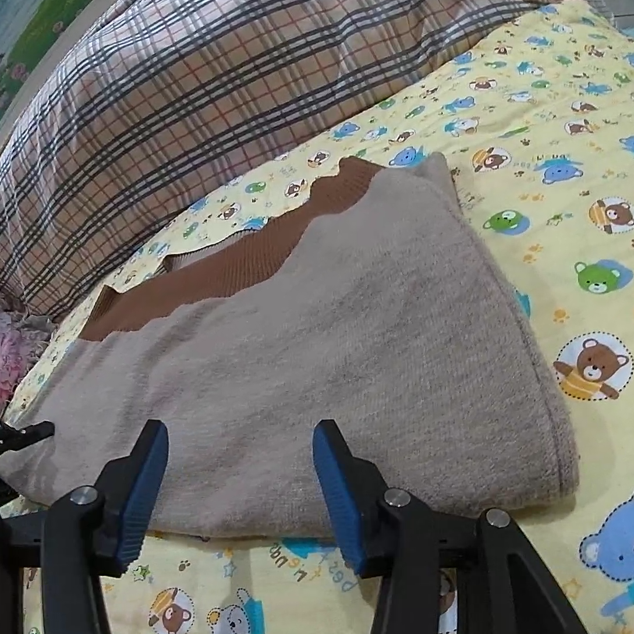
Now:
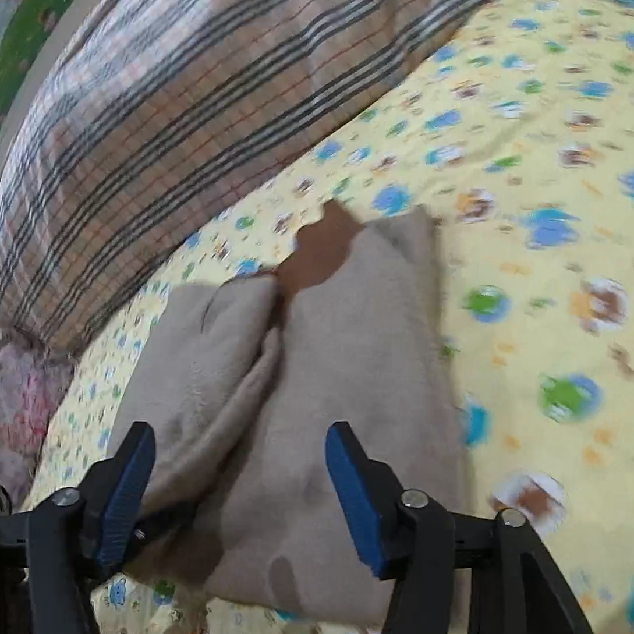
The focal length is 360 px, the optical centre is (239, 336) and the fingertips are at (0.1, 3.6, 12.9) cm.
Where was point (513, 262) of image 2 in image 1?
[530, 193]
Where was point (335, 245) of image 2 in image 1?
[354, 185]
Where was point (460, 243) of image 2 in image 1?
[478, 185]
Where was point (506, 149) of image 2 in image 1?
[516, 123]
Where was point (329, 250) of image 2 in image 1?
[347, 190]
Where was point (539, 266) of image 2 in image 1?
[554, 194]
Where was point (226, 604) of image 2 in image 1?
[213, 550]
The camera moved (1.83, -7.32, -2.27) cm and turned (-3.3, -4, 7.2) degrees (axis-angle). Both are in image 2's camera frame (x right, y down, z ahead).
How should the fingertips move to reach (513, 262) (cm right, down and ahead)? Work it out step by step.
Same point in image 1: (530, 193)
Lens distortion: too large to triangulate
Estimated depth ≈ 15.1 cm
Right of the camera ≈ 15.0 cm
Down from the camera ≈ -4.0 cm
From the fingertips = (right, down, depth) - fingertips = (15.0, -4.0, 15.1) - (0.1, 3.6, 12.9) = (14.9, -7.6, 2.2) cm
Between the fingers? no
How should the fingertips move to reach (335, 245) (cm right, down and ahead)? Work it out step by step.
Same point in image 1: (354, 185)
Lens distortion: too large to triangulate
Estimated depth ≈ 25.5 cm
Right of the camera ≈ 7.1 cm
Down from the camera ≈ -6.8 cm
From the fingertips = (right, down, depth) - fingertips = (7.1, -6.8, 25.5) - (0.1, 3.6, 12.9) = (7.0, -10.4, 12.6) cm
Between the fingers? no
